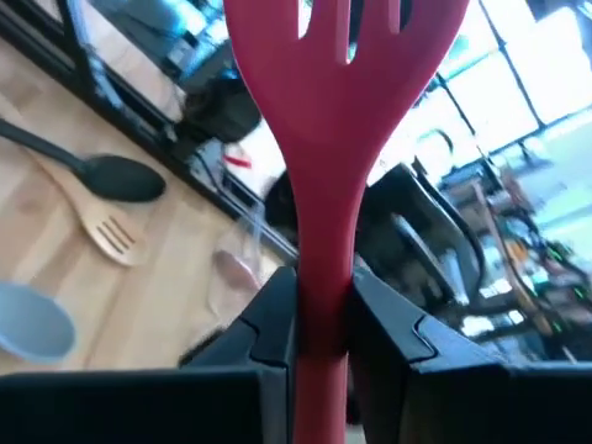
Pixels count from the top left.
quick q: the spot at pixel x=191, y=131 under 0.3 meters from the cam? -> No
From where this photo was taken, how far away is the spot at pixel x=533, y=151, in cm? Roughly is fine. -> Looks like 441 centimeters.
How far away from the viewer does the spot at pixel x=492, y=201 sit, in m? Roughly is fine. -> The spot at pixel x=492, y=201 sits about 4.08 meters away.
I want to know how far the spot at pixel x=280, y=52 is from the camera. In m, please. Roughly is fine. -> 0.09 meters, roughly.
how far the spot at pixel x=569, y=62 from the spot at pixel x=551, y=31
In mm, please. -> About 359 millimeters apart.
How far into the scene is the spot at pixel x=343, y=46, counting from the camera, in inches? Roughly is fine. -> Roughly 3 inches.
